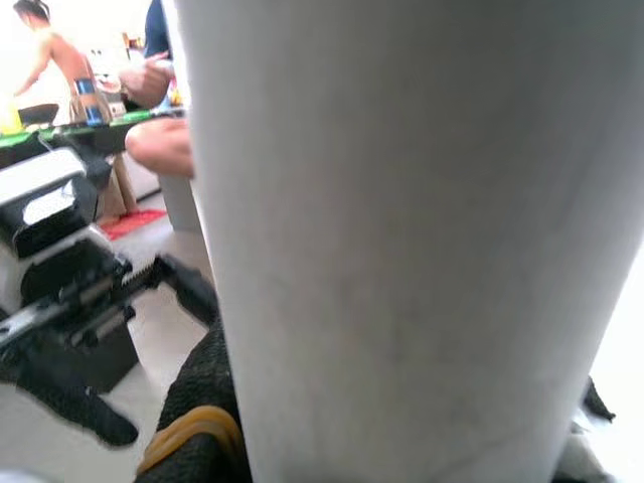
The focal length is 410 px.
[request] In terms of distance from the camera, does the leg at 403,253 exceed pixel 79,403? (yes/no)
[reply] No
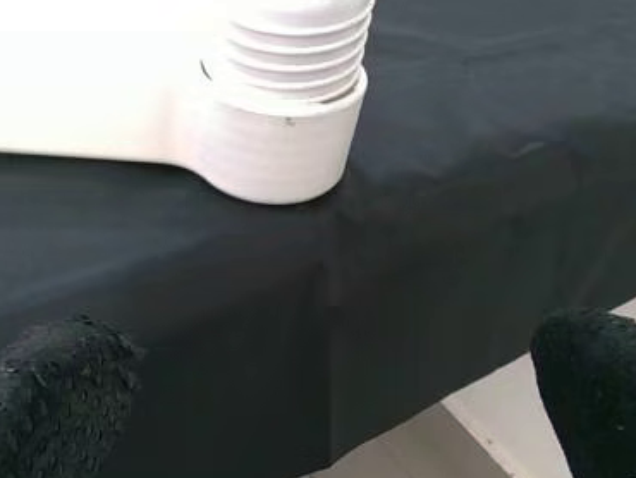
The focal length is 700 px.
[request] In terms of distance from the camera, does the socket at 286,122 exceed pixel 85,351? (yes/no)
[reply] Yes
